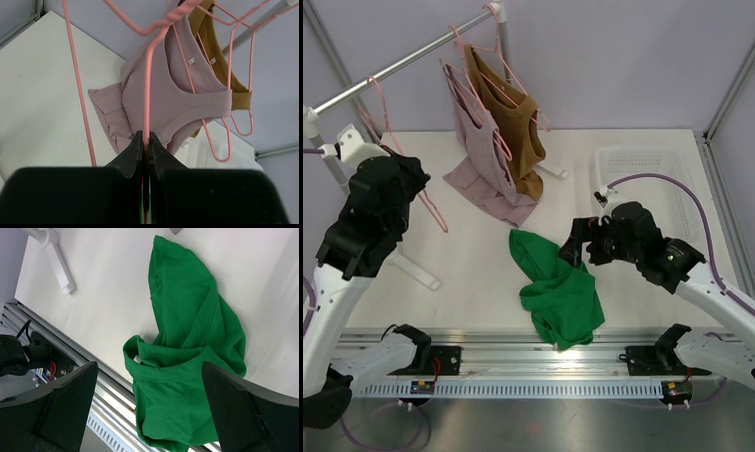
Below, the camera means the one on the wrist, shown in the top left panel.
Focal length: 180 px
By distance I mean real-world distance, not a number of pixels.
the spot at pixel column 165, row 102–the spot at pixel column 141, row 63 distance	7 inches
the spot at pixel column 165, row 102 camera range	17 inches
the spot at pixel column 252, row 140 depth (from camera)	37 inches
